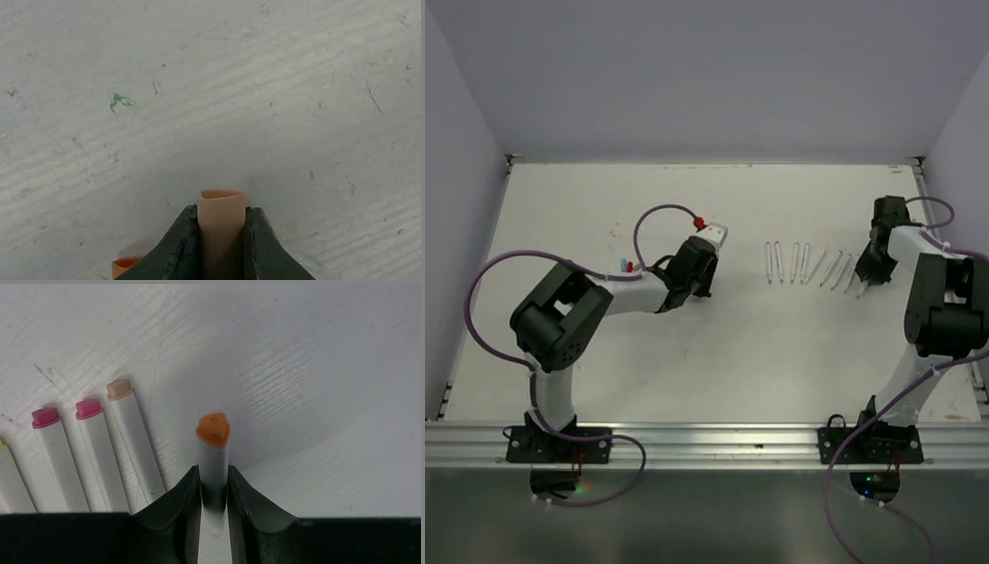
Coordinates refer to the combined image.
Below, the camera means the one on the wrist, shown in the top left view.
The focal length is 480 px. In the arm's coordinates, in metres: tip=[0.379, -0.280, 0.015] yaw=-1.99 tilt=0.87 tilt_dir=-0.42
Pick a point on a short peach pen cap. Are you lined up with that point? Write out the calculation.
Short peach pen cap: at (222, 238)
Going straight down, the gripper lands at: (232, 216)
Offset right in the picture ≈ -0.002 m
Offset up in the picture ≈ -0.003 m
Picture right, in the arm's axes = (cos(yaw), sin(yaw)) = (cos(-1.99), sin(-1.99)) = (-0.407, -0.913)
Picture up, in the arm's axes = (-sin(yaw), cos(yaw)) = (0.913, -0.407)
Move = offset right · picture right + offset up · picture up = -0.002 · (-0.407, -0.913) + (-0.003) · (0.913, -0.407) = (-0.002, 0.003) m
Target = tip + move = (0.379, -0.280) + (-0.002, 0.003) = (0.377, -0.277) m
Length of the move = √((-0.002)² + 0.003²) = 0.004 m
Lined up (within 0.02 m)? 0.004 < 0.02, so yes
